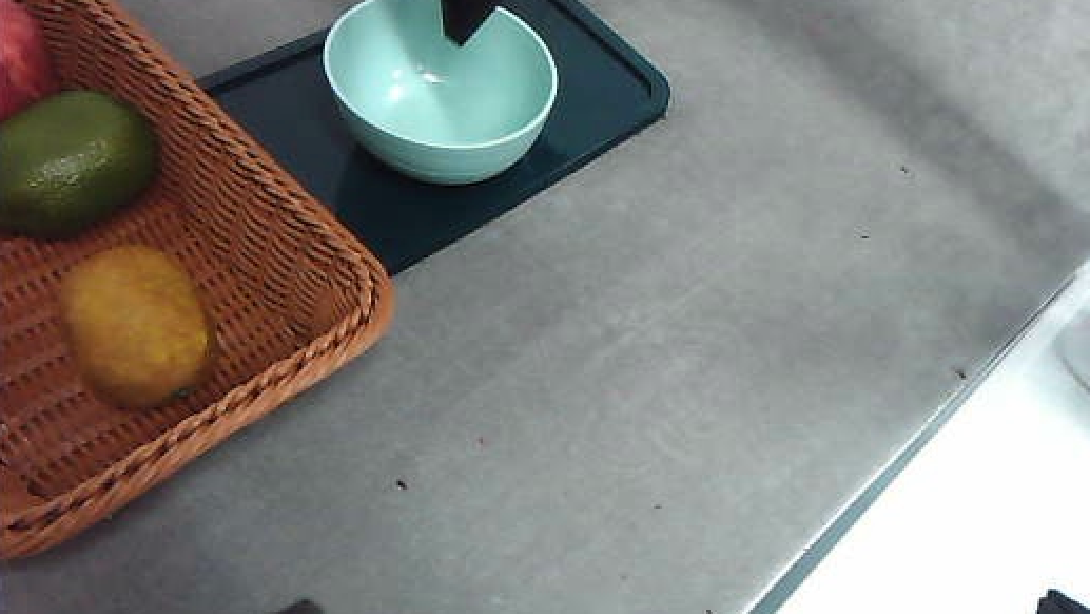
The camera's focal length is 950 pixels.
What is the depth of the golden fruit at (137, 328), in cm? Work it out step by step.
Actual size ~ 6.8 cm
Edge pixels: (105, 252), (168, 402)
Size in pixels = sqrt((168 - 105)**2 + (402 - 252)**2) = 163 px
Depth = focal length * actual size / size in pixels = 950 * 6.8 / 163 = 39.6 cm
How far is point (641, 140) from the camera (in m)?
0.599
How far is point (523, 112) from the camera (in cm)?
54.9
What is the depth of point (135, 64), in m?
0.463
